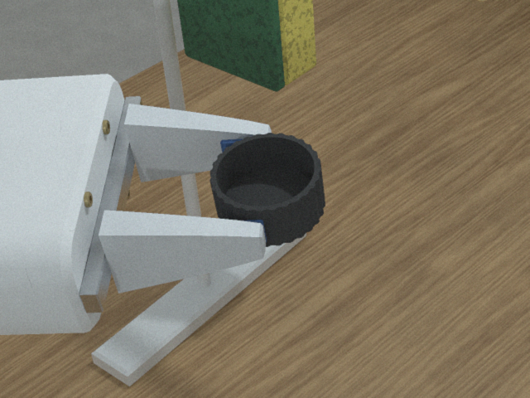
the cap @ x=269, y=182 z-depth: 35.3 centimetres.
measured depth of the surface at x=510, y=353: 58.6 centimetres.
the surface at x=356, y=254 depth (from camera): 66.2 centimetres.
